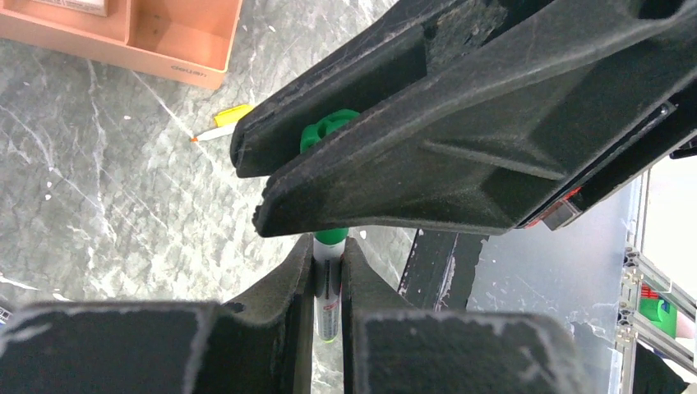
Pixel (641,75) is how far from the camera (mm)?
approximately 76 millimeters
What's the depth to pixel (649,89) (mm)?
approximately 76 millimeters
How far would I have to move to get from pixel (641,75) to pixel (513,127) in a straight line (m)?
approximately 0.027 meters
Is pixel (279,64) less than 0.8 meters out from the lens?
yep
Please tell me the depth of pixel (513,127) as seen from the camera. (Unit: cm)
approximately 8.5 centimeters
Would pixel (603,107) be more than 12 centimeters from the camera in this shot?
nope
